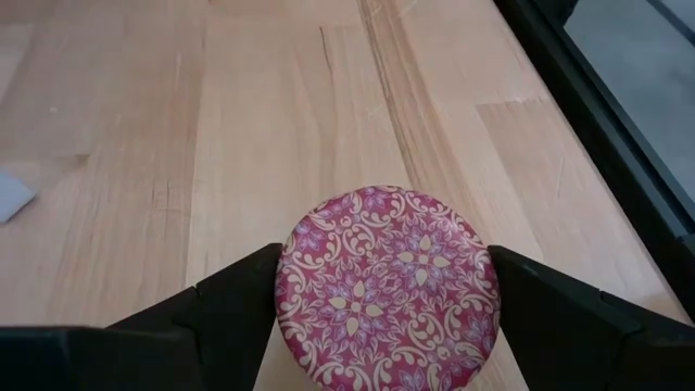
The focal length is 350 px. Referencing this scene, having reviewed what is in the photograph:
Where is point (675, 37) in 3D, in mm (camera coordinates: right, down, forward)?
(1469, -730, 1575)

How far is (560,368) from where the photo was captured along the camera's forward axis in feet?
0.239

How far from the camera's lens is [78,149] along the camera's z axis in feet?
0.606

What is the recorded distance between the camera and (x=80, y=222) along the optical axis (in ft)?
0.545

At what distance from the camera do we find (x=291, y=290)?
0.087m

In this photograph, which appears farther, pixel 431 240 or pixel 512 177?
pixel 512 177

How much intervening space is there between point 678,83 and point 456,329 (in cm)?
195.0

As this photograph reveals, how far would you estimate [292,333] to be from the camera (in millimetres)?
85

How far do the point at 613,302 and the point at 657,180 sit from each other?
16.5cm

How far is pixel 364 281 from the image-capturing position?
9.0 cm

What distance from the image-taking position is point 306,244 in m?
0.092

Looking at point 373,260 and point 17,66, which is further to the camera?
point 17,66

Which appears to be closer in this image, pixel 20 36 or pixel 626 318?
pixel 626 318

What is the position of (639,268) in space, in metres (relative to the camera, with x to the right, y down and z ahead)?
(0.139, 0.034, 0.167)

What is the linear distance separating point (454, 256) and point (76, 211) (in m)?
0.178

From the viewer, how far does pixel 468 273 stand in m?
0.091

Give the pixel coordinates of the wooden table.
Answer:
(272,120)

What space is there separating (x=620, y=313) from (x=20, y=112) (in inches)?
10.90
